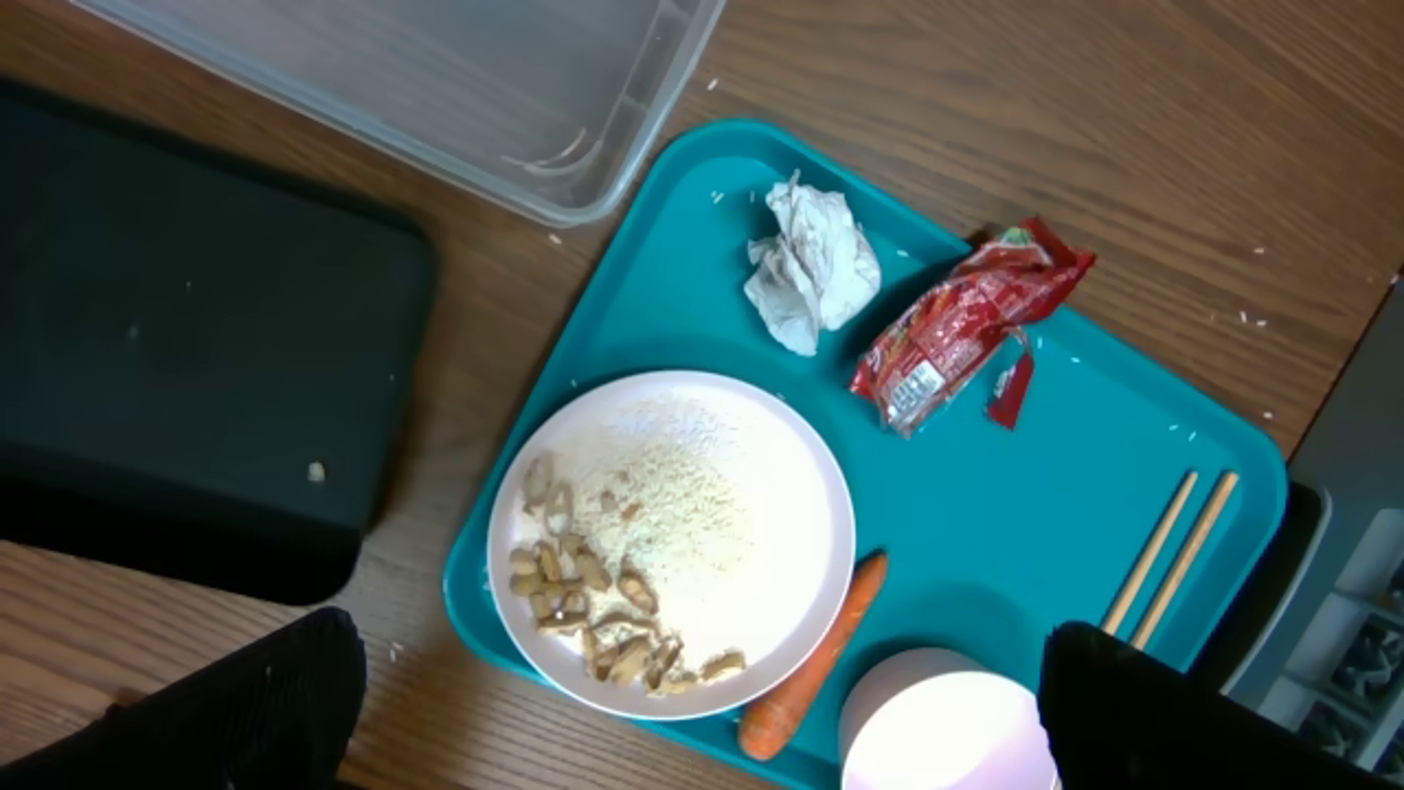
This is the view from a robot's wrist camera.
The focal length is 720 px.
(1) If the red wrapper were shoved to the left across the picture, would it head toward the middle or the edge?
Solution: the middle
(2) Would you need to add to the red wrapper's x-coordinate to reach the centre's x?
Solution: no
